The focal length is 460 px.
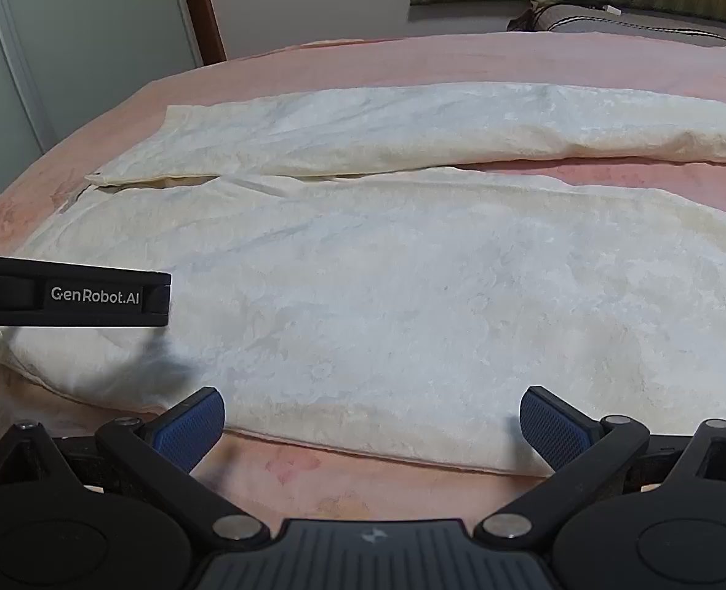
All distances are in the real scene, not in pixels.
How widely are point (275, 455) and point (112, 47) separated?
1.346m

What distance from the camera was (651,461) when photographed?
7.8 cm

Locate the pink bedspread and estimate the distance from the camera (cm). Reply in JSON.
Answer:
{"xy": [287, 472], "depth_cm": 16.5}

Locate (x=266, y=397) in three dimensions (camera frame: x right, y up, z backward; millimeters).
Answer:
(-40, -42, -185)

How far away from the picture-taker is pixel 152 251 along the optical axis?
0.948ft

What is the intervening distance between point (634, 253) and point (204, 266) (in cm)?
24.4

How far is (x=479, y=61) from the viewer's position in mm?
560

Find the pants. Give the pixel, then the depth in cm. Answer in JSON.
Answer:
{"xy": [440, 315], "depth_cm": 20.6}

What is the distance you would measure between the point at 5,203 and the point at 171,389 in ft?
1.400

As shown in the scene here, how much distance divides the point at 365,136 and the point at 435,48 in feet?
1.358

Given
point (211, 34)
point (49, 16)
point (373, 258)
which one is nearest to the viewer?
point (373, 258)

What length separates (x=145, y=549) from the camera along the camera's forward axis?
0.049 meters

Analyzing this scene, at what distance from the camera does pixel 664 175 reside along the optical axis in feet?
0.856

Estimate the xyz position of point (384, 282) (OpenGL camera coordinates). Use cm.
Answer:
(1.1, 0.6, -23.0)

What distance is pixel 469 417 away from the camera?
16.4cm

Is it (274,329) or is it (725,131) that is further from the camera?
(725,131)

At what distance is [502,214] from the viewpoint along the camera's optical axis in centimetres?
26.2

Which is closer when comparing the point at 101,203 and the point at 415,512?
the point at 415,512

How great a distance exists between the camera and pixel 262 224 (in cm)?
29.2
